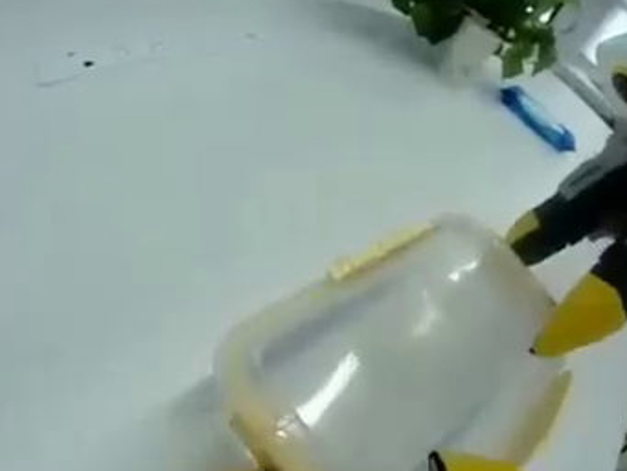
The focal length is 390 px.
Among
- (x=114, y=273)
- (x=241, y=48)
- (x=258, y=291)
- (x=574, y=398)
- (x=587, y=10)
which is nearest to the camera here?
(x=114, y=273)

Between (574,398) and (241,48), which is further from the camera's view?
(241,48)

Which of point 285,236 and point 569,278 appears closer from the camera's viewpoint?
point 285,236

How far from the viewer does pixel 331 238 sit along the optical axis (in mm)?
266

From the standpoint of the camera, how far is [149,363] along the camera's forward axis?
0.172 m

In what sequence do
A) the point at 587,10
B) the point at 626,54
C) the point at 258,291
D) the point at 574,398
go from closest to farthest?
the point at 626,54 → the point at 258,291 → the point at 574,398 → the point at 587,10

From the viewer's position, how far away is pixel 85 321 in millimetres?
172

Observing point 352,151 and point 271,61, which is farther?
point 271,61

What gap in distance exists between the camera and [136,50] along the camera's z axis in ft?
1.125

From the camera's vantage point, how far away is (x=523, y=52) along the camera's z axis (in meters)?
0.599

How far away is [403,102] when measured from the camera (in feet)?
1.512

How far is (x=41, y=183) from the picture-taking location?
211 mm

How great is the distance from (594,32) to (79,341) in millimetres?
4697

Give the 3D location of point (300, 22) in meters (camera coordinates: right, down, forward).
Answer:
(-0.026, -0.324, 0.531)

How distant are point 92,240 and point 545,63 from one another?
781 mm

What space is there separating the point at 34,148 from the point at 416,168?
1.096ft

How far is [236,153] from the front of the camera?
28.8 cm

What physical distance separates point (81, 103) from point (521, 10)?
62.4 cm

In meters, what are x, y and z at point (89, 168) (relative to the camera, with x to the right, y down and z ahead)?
(-0.152, -0.049, 0.231)

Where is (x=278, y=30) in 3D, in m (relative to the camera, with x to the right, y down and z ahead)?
(-0.053, -0.282, 0.481)

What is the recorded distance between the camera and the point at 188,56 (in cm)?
36.2

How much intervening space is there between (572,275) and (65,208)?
0.475m

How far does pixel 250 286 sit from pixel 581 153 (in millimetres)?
844
